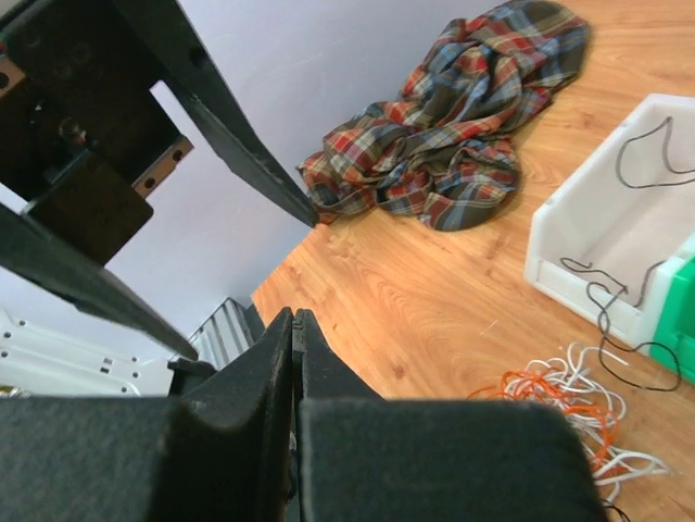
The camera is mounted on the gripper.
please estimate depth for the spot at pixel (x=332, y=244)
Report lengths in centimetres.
71.7 centimetres.
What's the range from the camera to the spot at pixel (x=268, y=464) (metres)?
0.064 metres.
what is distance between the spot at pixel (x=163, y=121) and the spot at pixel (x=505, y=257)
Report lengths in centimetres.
38.9 centimetres.
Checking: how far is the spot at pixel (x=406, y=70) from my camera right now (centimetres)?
77.6 centimetres.
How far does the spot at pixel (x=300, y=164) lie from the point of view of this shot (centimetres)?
71.1 centimetres.
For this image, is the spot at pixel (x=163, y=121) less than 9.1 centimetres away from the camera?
Nope.
